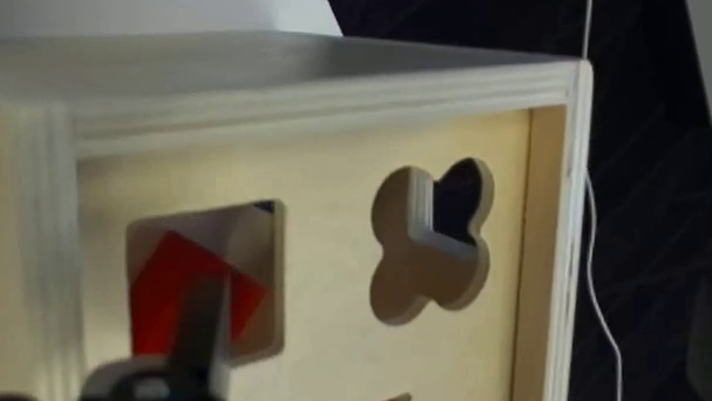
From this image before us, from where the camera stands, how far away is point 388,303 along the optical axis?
23.4 centimetres

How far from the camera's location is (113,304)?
158mm

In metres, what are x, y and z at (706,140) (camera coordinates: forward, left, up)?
(1.914, -0.752, 0.130)

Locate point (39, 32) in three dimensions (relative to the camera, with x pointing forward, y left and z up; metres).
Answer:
(0.271, 0.102, 0.054)

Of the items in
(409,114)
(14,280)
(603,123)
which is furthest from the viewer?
(603,123)

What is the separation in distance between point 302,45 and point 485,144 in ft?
0.23

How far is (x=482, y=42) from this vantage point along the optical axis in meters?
1.45

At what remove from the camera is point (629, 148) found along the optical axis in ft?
5.75

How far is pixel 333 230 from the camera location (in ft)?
0.63

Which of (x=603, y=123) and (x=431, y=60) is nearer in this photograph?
(x=431, y=60)

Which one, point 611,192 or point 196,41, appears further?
point 611,192

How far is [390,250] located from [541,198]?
0.05 meters

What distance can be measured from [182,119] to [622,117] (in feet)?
5.46

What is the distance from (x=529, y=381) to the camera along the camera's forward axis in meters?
0.23

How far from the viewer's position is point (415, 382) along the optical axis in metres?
0.22

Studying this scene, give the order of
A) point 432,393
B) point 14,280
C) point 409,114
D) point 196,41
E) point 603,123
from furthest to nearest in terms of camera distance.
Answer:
point 603,123, point 196,41, point 432,393, point 409,114, point 14,280

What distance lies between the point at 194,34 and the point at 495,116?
124mm

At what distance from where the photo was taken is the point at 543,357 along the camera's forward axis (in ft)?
0.75

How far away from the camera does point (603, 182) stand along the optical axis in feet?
5.65

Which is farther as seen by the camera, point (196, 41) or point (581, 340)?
point (581, 340)

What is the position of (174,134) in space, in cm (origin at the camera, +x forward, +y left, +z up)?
(14.9, 3.2, 1.2)

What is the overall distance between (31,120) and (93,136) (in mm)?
11

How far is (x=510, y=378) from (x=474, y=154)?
2.60 inches
